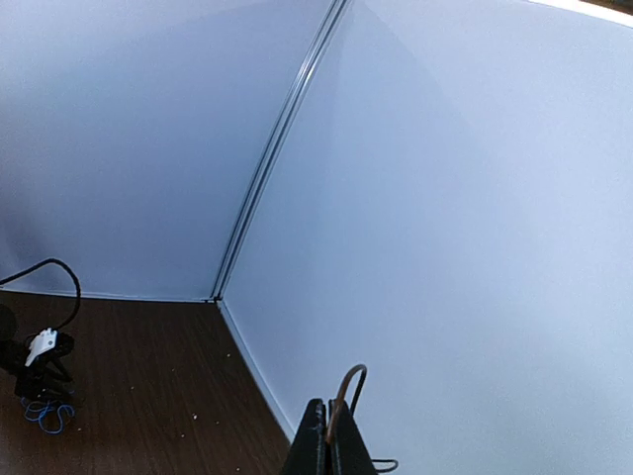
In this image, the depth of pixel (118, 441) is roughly 0.44 metres.
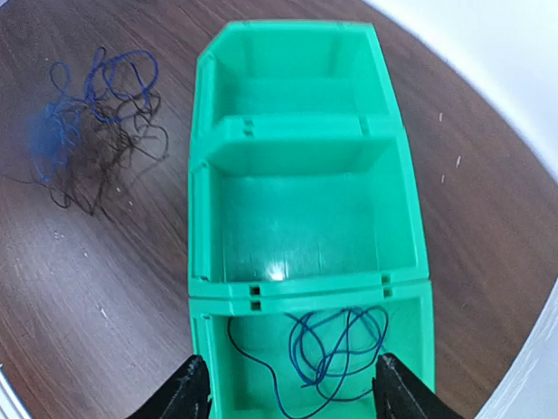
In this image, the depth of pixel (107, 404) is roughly 0.23 metres.
